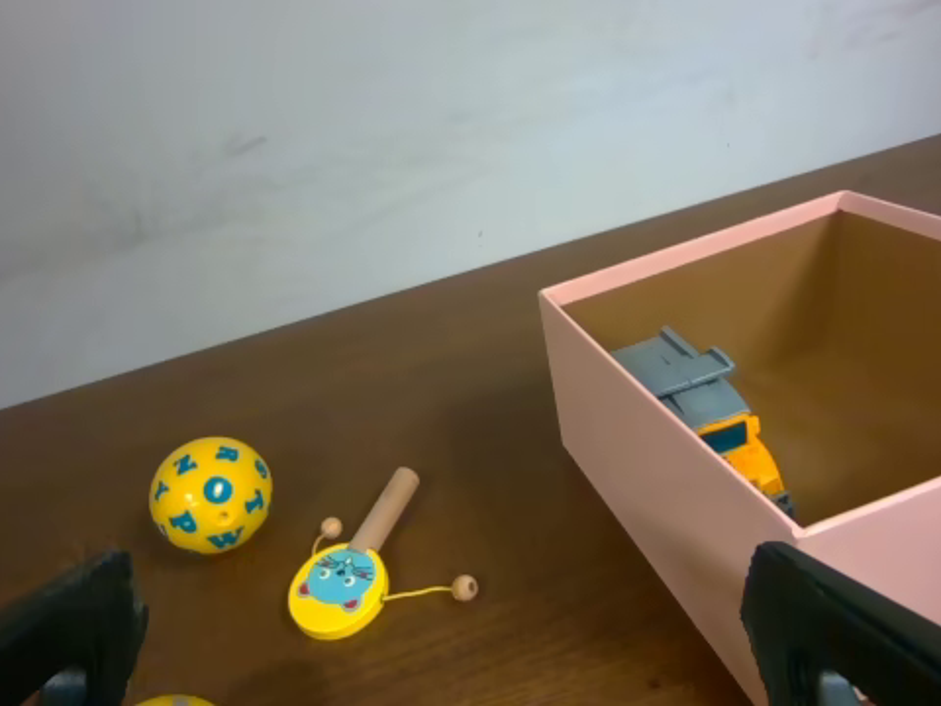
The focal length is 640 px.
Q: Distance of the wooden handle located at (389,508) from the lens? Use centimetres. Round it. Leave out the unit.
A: 35
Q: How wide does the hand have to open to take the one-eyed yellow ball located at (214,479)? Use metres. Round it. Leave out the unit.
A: 0.06
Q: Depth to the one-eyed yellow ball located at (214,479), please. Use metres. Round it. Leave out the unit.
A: 0.33
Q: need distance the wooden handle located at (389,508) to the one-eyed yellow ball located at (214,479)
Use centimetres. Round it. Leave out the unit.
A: 9
